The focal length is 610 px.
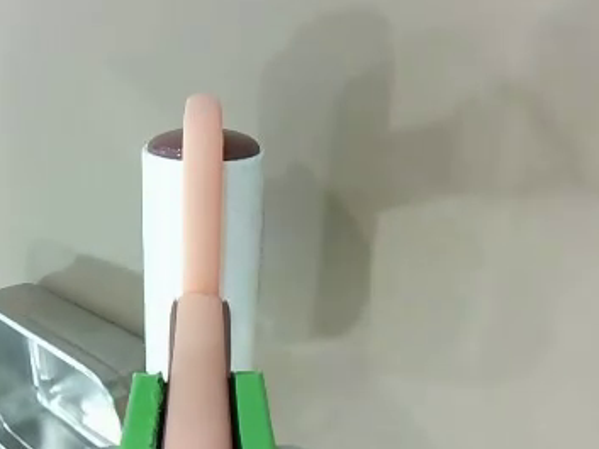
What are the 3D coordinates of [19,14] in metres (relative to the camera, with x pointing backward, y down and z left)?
(-0.353, -0.138, 0.176)

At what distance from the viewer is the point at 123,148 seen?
0.322 meters

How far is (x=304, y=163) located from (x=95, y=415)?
0.855ft

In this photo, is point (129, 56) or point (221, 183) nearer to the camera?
point (221, 183)

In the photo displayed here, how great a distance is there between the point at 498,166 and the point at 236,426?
0.135 m

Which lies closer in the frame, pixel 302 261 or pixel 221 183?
pixel 221 183

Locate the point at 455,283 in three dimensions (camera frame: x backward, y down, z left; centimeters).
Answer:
(-23.1, 2.2, -6.0)

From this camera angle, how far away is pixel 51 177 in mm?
367

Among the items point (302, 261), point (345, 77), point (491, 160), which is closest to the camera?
point (491, 160)

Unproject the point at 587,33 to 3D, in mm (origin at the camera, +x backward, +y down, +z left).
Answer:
(-183, -63, -97)

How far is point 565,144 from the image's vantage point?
0.196 m

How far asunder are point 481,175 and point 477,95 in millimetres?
28

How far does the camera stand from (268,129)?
0.870 feet

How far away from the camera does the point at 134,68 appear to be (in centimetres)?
30.3

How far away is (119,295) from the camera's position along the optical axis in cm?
35.3

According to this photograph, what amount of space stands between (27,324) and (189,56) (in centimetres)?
18.1

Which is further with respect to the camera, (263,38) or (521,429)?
(263,38)

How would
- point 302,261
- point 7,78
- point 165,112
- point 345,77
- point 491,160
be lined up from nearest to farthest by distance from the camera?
point 491,160
point 345,77
point 302,261
point 165,112
point 7,78

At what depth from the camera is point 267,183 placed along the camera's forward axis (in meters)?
0.273

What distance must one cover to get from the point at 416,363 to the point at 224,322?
11.7cm

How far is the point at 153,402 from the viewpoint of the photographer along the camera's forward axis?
0.432 ft

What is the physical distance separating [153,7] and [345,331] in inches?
7.07

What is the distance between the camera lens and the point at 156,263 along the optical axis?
7.58 inches
